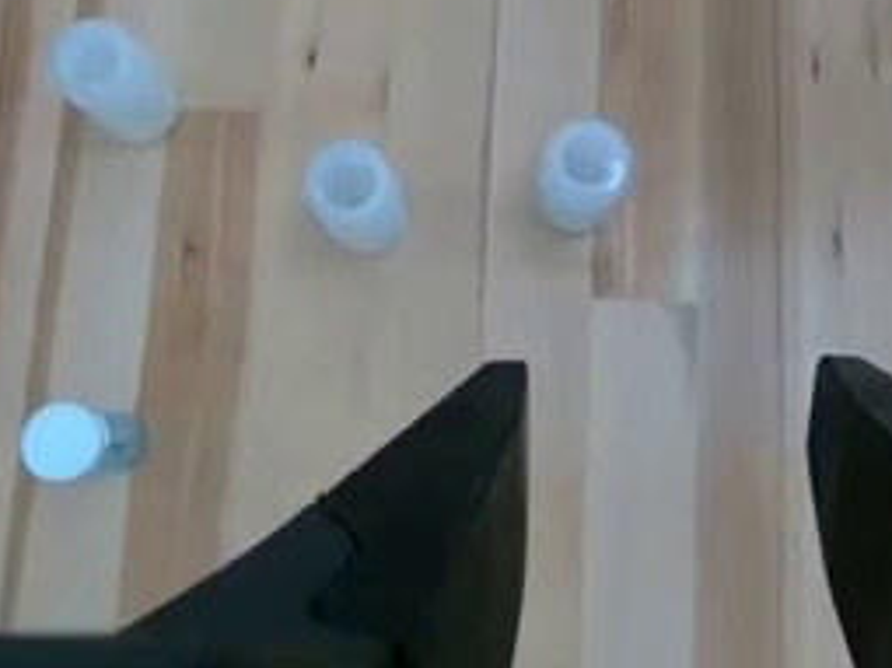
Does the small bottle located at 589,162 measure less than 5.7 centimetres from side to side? yes
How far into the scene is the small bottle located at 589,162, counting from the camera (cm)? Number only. 42.4
